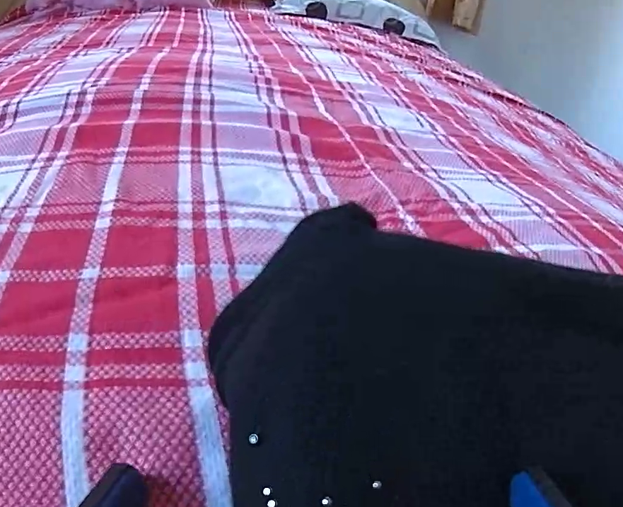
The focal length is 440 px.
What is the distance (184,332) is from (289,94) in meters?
0.32

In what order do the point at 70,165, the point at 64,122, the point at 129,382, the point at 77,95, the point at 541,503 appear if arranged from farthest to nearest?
the point at 77,95 > the point at 64,122 > the point at 70,165 > the point at 129,382 > the point at 541,503

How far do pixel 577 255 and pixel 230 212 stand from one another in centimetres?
19.9

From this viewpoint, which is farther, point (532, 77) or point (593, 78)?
point (532, 77)

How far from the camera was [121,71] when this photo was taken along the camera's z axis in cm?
38.2

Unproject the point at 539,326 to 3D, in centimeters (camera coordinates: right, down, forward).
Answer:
(7.7, 2.2, 13.0)

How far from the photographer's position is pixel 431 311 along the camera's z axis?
0.13 metres

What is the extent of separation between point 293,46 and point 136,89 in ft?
1.40

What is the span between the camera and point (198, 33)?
69.4 centimetres

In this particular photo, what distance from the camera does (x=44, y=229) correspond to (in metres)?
0.18

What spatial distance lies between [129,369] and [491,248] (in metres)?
0.19

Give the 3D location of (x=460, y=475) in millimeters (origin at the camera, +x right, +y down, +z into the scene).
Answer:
(39, 56, 96)

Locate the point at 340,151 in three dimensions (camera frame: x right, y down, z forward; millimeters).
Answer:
(21, -75, 313)

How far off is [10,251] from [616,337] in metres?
0.25

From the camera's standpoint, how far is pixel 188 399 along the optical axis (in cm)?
12.4

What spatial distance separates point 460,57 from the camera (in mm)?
1871

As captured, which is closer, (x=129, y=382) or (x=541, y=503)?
(x=541, y=503)

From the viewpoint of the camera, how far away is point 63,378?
118 millimetres

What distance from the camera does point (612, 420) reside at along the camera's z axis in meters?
0.11

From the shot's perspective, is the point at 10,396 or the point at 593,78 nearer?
the point at 10,396

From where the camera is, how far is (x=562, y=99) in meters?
1.79

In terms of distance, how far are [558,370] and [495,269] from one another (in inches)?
1.62

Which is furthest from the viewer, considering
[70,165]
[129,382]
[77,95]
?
[77,95]
